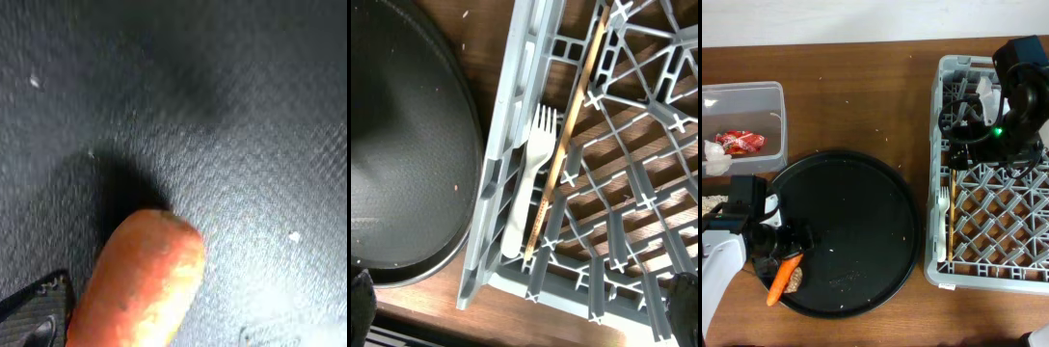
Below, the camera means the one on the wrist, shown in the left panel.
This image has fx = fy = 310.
Prompt: Side offset from my fingertips to the carrot seen at (x=139, y=284)?
A: 2.1 cm right
B: 2.1 cm left
Response: B: 2.1 cm left

Prompt: how far is the carrot seen at (x=139, y=284) off the gripper line vertically in the hand cam
Response: 0.4 cm up

Prompt: Guess how far the carrot seen at (x=139, y=284) is from the lens.
A: 4.1 cm
B: 19.5 cm
C: 9.0 cm
Response: C: 9.0 cm

